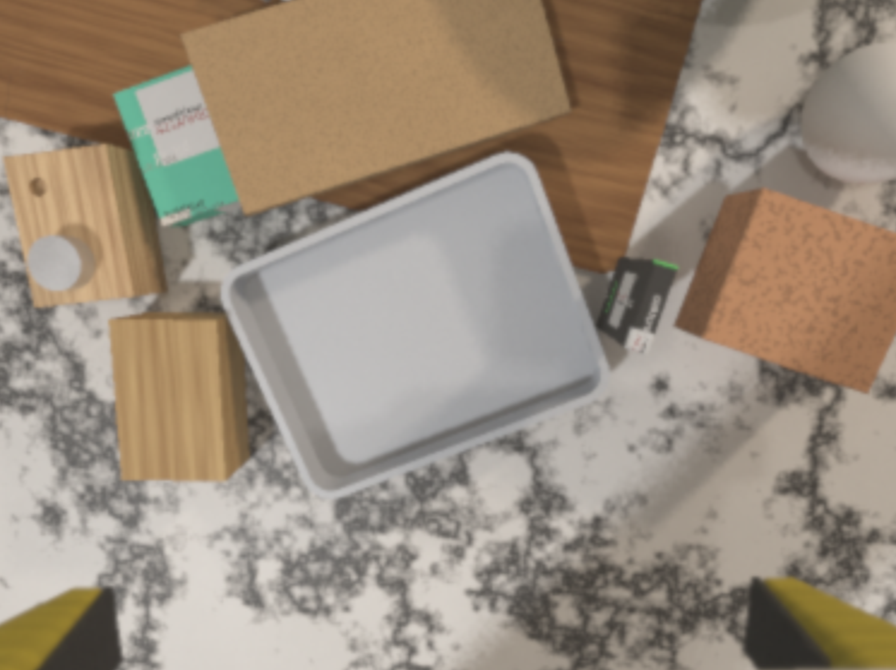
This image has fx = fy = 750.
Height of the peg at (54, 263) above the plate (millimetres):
11 millimetres
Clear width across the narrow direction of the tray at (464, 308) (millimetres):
102 millimetres
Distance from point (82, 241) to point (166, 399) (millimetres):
72 millimetres
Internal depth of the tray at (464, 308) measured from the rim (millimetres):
20 millimetres
